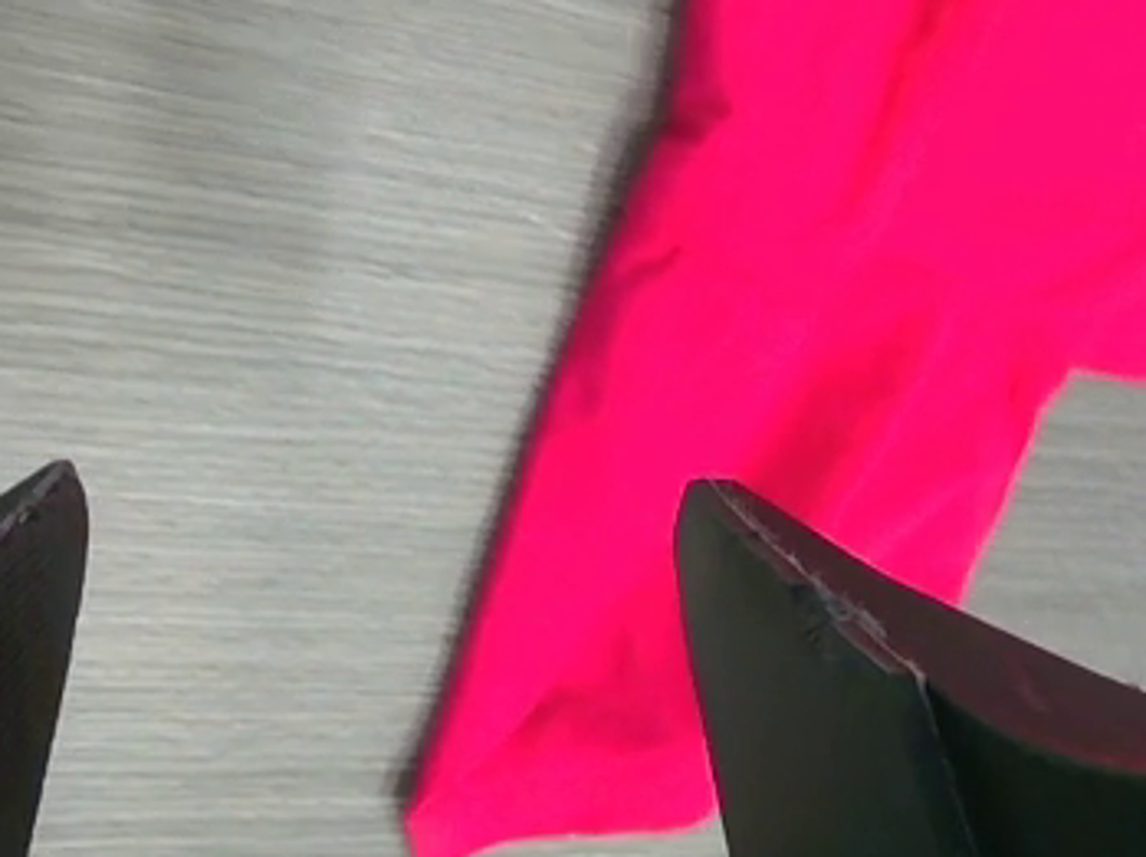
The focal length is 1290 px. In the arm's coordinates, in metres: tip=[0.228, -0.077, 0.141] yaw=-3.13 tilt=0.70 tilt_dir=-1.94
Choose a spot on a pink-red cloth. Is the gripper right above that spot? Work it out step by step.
Pink-red cloth: at (1078, 24)
Going straight down, the gripper lands at: (208, 287)
Error right in the image ~ 0.215 m
Error up in the image ~ 0.055 m
Image right, in the arm's axes = (cos(yaw), sin(yaw)) = (cos(-3.13), sin(-3.13)) = (-1.000, -0.012)
Image up, in the arm's axes = (-sin(yaw), cos(yaw)) = (0.012, -1.000)
Move = error right * image right + error up * image up = 0.215 * (-1.000, -0.012) + 0.055 * (0.012, -1.000) = (-0.214, -0.058) m
New position = tip + move = (0.228, -0.077) + (-0.214, -0.058) = (0.014, -0.135) m
Distance to move = sqrt((-0.214)**2 + (-0.058)**2) = 0.222 m
Lined up (within 0.02 m)? 0.222 >= 0.02, so no
